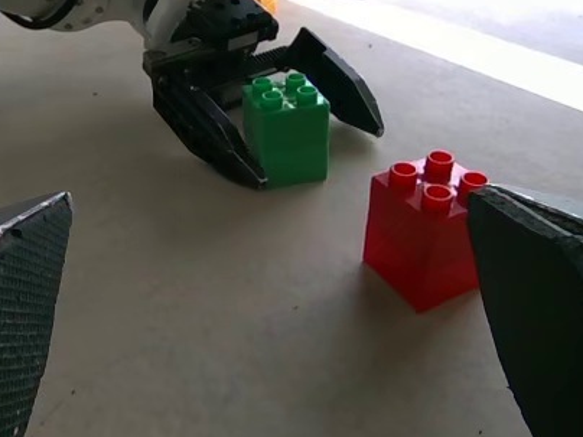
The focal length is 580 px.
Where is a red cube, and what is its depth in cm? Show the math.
Pixel: (427, 228)
Edges: (417, 312), (430, 152)
Span in pixels = √((430 − 417)² + (312 − 152)²) = 161 px
Actual span ≈ 5.2 cm
Distance = focal length × actual span / span in pixels = 580 × 5.2 / 161 = 18.7 cm
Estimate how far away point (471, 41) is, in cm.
39.8
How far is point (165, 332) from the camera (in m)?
0.185
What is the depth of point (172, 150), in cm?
28.7
